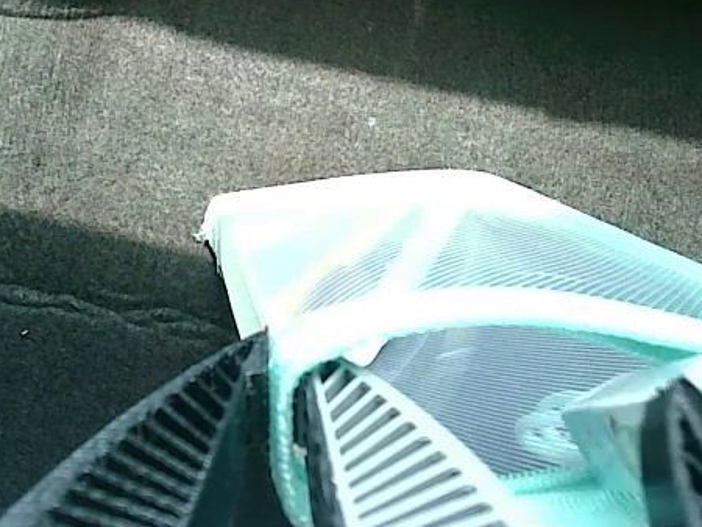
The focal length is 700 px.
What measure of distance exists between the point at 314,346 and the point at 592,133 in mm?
160

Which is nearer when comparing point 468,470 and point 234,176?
point 468,470

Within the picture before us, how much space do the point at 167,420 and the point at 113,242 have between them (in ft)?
0.459

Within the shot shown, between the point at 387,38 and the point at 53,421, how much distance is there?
177 mm

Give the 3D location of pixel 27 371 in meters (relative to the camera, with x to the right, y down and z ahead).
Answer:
(-0.112, 0.038, 0.243)

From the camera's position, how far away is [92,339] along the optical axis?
0.800 feet

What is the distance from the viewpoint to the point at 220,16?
241 mm

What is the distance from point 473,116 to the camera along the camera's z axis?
0.811 ft

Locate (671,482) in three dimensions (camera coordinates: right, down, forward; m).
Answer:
(0.053, 0.036, 0.118)

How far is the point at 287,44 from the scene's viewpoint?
0.243 metres

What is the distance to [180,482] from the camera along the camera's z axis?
0.337ft

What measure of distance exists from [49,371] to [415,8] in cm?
17.9

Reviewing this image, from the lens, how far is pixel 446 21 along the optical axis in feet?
0.804

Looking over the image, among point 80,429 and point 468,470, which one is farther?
point 80,429

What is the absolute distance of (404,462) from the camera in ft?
0.349

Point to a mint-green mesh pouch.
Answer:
[496,332]

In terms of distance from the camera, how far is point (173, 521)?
0.313ft
